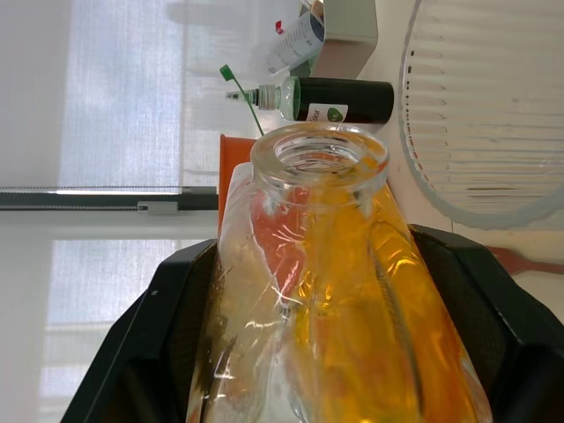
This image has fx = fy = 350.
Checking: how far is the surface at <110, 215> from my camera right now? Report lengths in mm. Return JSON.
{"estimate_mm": 724}
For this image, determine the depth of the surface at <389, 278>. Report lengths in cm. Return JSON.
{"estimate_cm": 8}
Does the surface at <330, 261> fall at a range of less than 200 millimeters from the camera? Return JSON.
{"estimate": true}
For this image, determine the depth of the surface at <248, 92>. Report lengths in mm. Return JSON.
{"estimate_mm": 342}
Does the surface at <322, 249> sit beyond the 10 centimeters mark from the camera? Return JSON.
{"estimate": false}
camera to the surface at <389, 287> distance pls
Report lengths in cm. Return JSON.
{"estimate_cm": 7}
